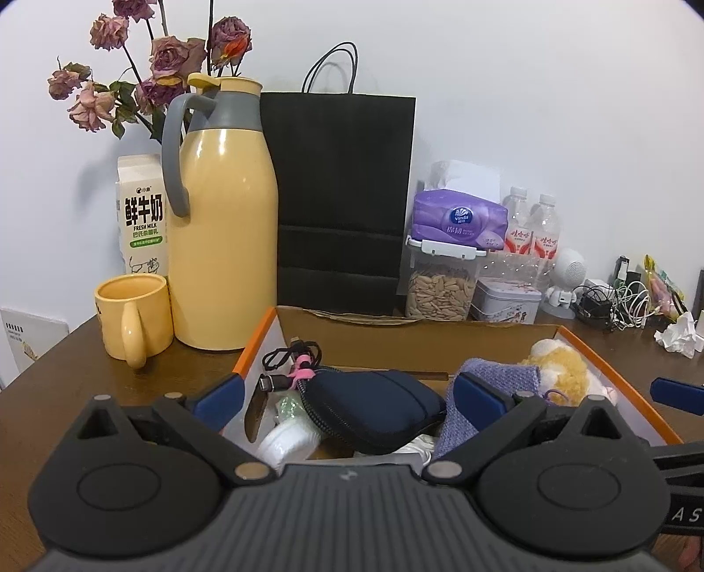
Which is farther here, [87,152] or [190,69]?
[87,152]

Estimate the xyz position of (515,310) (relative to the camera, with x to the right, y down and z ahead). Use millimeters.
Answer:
(262, 26, 476)

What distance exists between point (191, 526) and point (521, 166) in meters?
0.66

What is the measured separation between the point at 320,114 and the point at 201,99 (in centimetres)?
19.2

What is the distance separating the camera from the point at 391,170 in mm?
427

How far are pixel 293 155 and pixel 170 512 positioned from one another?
0.46 m

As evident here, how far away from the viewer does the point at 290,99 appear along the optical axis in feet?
1.34

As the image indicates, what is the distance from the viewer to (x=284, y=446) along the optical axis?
192mm

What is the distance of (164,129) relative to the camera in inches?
9.55

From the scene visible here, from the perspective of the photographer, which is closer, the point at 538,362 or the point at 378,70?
the point at 538,362

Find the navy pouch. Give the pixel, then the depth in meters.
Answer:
[374, 409], 0.187 meters

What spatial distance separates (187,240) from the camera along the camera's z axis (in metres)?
0.31

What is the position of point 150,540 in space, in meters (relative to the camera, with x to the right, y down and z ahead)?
(-0.032, 0.040, 0.034)

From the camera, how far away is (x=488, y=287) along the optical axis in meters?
0.48

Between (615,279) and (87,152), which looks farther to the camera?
(615,279)

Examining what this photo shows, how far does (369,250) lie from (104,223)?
1.878 feet

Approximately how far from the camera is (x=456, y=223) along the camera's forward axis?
0.43m

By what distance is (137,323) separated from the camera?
0.28m

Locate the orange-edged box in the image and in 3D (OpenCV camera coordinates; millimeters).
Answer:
(258, 339), at (-74, 36, 256)
